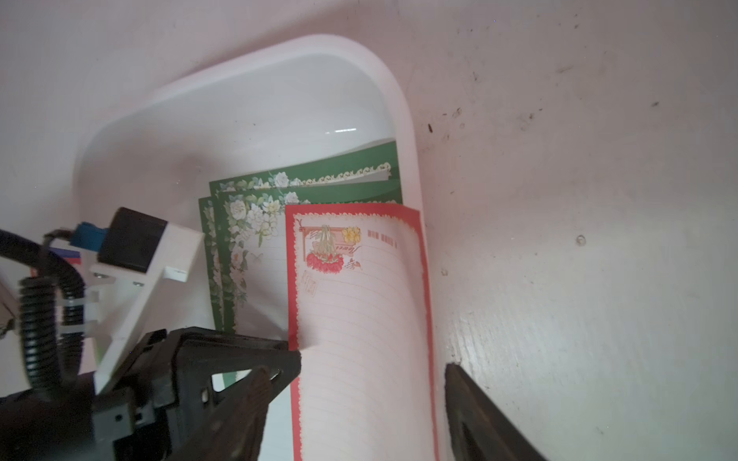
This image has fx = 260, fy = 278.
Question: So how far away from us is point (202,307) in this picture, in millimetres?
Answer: Point (202,307) lies at roughly 254 millimetres from the camera.

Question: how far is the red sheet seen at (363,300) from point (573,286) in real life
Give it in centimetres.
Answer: The actual distance between point (573,286) and the red sheet seen at (363,300) is close to 13.4 centimetres.

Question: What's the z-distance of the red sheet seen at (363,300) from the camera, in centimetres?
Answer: The red sheet seen at (363,300) appears at a camera distance of 19.6 centimetres.

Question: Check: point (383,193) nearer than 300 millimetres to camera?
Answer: Yes.

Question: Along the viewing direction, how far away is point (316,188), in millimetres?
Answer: Point (316,188) sits 204 millimetres from the camera.

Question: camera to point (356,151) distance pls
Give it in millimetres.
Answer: The camera sees point (356,151) at a depth of 192 millimetres.

